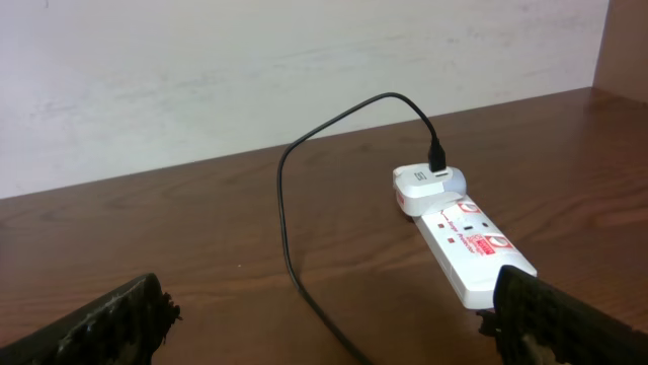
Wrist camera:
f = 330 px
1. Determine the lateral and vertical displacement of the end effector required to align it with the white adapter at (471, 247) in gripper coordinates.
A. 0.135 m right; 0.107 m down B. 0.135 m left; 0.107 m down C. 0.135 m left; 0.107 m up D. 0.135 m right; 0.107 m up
A. 0.135 m right; 0.107 m down
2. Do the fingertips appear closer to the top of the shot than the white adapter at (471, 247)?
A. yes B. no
B. no
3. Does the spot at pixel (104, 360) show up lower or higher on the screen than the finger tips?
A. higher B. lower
B. lower
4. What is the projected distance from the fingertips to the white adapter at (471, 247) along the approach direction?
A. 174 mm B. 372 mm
A. 174 mm
